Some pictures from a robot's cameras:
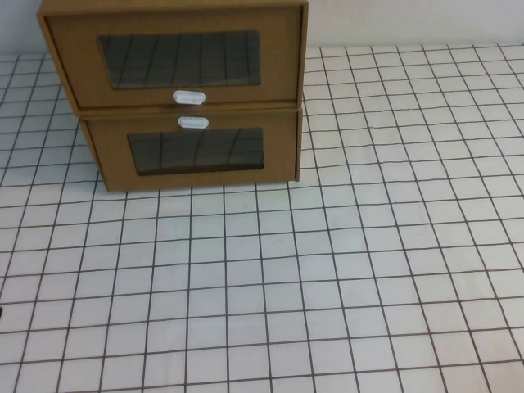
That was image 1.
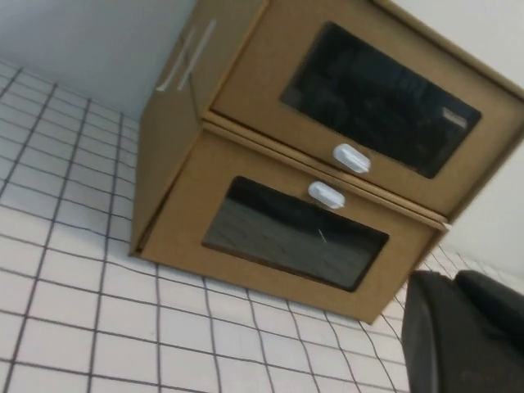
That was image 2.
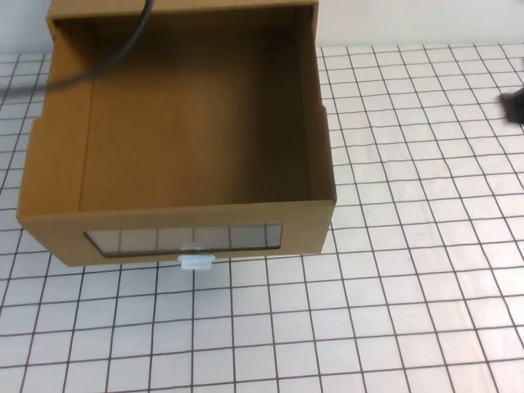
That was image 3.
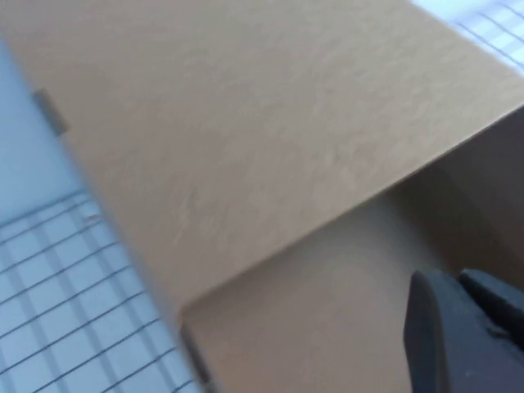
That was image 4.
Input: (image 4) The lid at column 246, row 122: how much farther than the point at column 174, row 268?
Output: 63mm
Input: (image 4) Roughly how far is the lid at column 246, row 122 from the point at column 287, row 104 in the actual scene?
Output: 32mm
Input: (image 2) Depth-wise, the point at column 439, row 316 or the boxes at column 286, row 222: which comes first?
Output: The point at column 439, row 316
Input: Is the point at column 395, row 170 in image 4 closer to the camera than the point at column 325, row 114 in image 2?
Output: Yes
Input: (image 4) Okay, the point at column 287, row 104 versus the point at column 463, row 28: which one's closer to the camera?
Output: The point at column 287, row 104
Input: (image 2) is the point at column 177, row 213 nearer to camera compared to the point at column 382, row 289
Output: Yes
